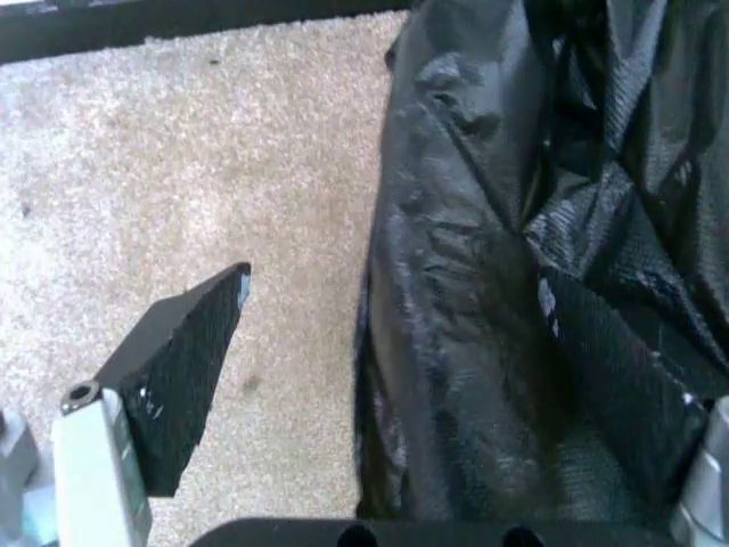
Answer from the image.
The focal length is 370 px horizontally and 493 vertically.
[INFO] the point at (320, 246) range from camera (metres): 0.392
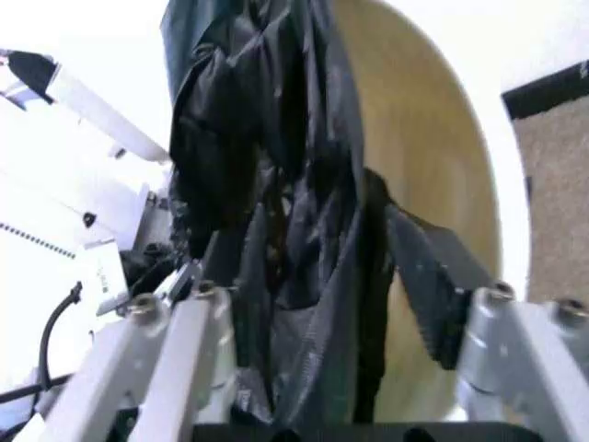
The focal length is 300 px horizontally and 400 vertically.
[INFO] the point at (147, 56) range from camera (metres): 0.562
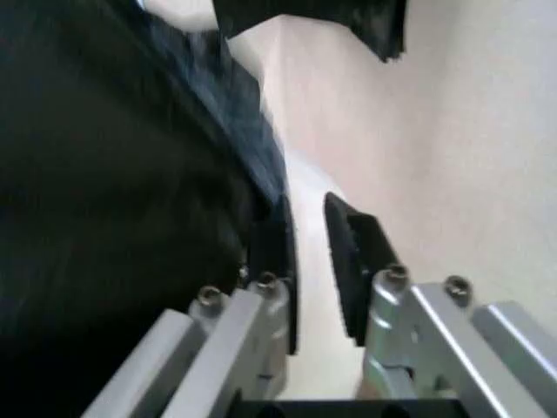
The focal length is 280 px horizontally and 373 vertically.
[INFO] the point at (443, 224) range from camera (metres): 0.338
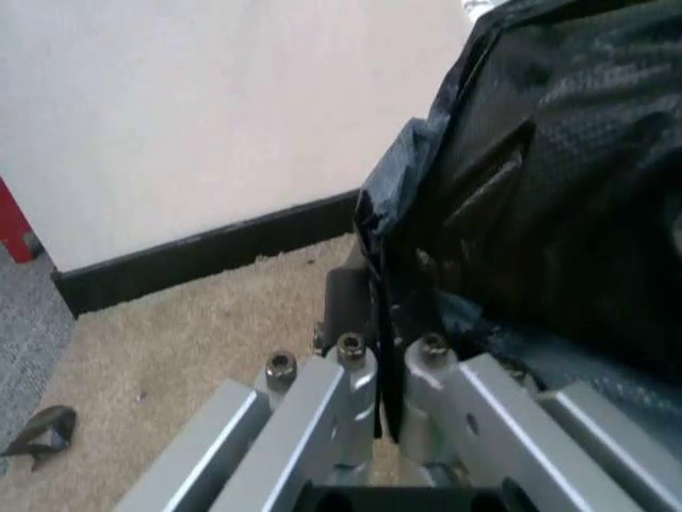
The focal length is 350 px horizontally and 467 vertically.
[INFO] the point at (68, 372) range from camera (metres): 0.426
